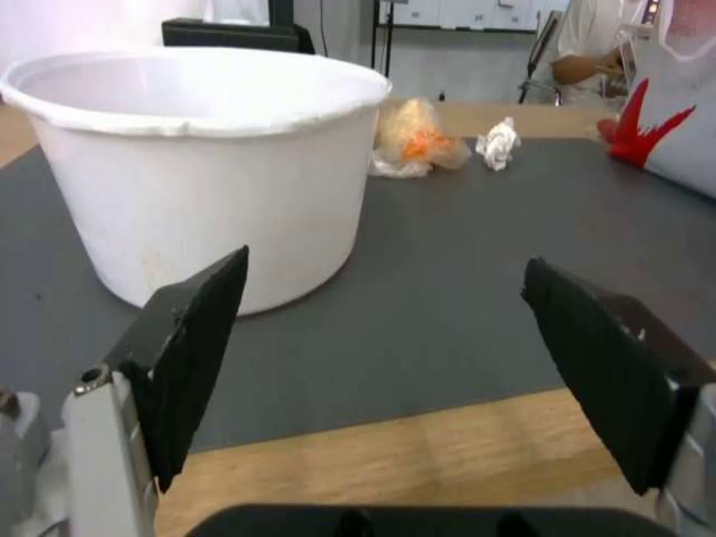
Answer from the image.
In this image, is point (x=432, y=63) over 1200 mm away from the camera?
=> Yes
Distance, point (x=54, y=472) to point (x=358, y=172)? (Unit: mm)
=> approx 187 mm
Which is the more distant of point (x=54, y=472) and point (x=316, y=231)?
=> Point (x=316, y=231), I'd say.
Say the depth of point (x=81, y=426). (Unit: mm)
=> Close to 65 mm.
